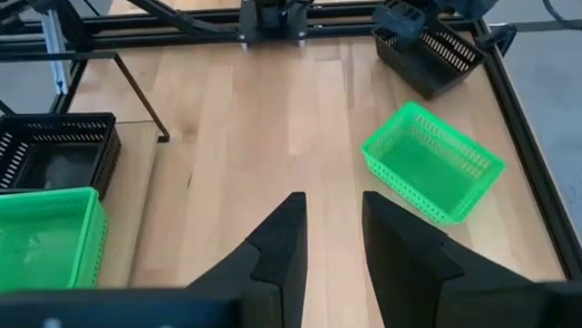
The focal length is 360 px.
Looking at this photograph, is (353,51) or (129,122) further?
(353,51)

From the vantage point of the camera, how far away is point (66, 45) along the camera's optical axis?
645 mm

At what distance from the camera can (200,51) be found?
2.156 feet

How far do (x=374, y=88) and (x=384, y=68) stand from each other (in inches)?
1.96

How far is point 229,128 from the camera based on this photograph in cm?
56.4

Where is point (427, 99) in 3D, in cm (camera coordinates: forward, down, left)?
(55.4, -10.2, -21.8)

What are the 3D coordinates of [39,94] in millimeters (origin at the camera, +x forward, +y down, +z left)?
(696, -136, 488)

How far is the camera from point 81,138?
1.665ft

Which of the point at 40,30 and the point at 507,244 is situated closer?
the point at 507,244

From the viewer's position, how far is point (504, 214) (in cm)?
45.8

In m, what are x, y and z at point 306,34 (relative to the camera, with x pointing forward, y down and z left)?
(0.624, -0.232, -0.027)

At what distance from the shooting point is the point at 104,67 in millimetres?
656

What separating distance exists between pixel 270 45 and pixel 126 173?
338 mm

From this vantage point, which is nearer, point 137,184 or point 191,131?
point 137,184

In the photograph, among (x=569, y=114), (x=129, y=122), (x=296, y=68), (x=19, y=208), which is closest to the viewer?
(x=19, y=208)

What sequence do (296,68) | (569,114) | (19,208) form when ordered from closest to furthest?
(19,208) < (296,68) < (569,114)

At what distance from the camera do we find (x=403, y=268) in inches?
2.88

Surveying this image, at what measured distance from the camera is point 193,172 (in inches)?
20.84

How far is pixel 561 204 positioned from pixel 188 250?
1.589 ft

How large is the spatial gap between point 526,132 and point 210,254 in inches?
18.77

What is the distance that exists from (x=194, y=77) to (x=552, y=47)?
177.7 centimetres

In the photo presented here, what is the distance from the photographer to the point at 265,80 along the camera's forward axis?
60.9cm

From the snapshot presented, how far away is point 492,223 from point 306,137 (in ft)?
0.918
